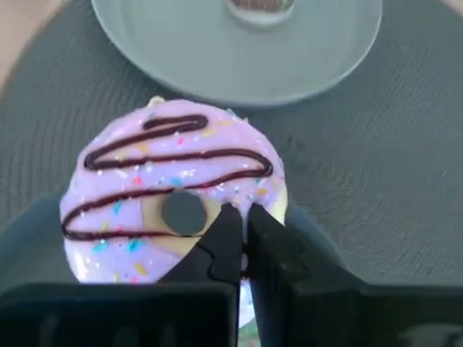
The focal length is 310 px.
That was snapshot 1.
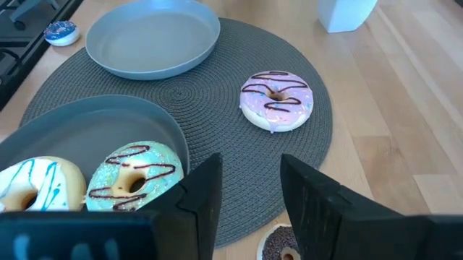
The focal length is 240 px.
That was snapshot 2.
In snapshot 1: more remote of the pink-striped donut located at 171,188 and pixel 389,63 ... Pixel 389,63.
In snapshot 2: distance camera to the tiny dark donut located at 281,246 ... 18.2 centimetres.
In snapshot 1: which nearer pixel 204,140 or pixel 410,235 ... Pixel 204,140.
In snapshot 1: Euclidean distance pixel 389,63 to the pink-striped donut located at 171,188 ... 19.7 centimetres.
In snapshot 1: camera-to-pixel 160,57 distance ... 19.5 centimetres.
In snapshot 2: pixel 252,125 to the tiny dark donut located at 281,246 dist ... 12.9 centimetres.
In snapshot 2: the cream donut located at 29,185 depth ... 19.3 centimetres.
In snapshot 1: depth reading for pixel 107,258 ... 10.1 centimetres.
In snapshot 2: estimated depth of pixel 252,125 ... 26.7 centimetres.
